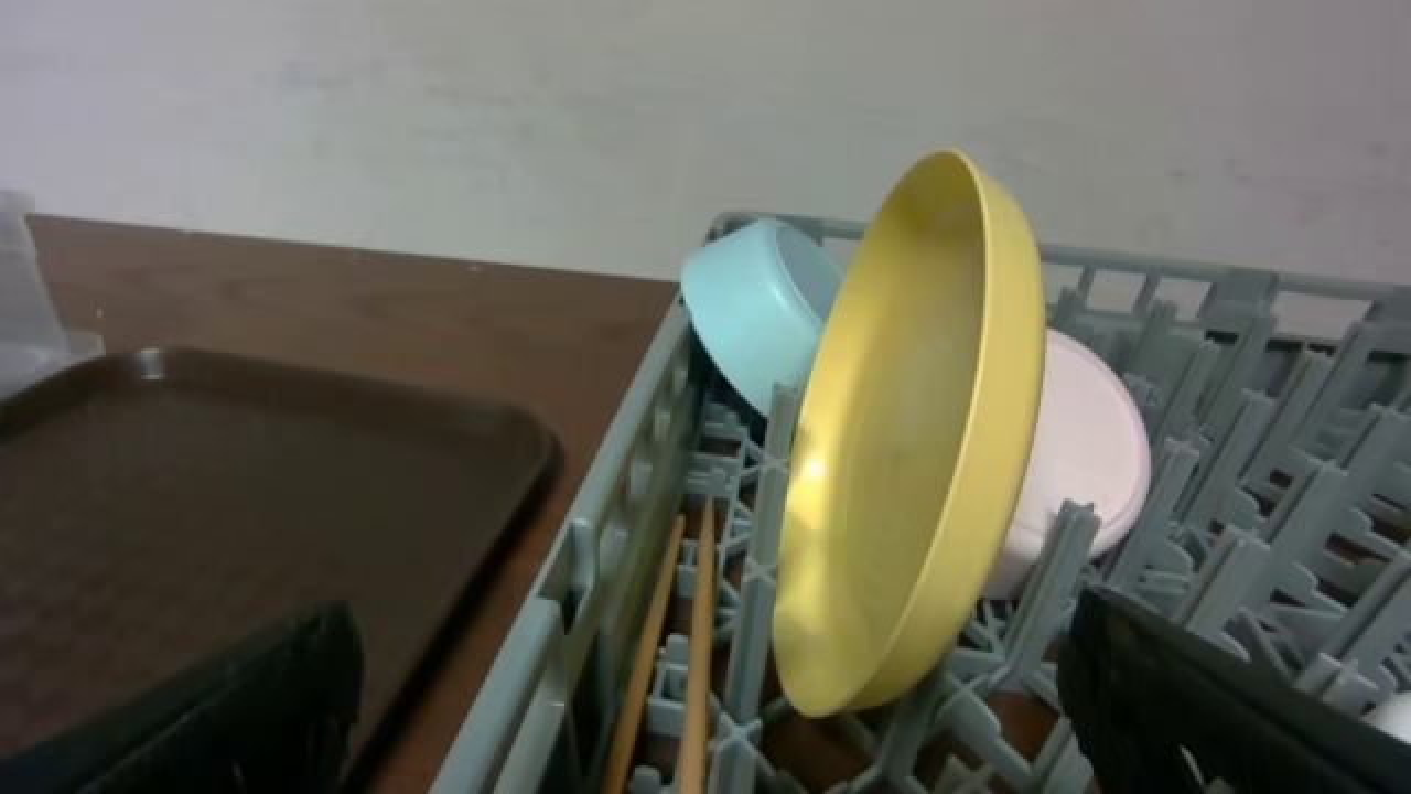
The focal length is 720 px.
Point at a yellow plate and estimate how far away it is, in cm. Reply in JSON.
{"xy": [913, 440], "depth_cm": 26.1}
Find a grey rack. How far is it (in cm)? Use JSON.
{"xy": [1262, 554], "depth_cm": 23.6}
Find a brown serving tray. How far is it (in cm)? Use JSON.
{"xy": [237, 492], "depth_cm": 35.5}
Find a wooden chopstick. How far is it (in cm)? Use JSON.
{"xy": [629, 717], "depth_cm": 24.9}
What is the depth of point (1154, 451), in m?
0.413
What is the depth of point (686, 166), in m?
0.563
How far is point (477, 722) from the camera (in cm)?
15.5
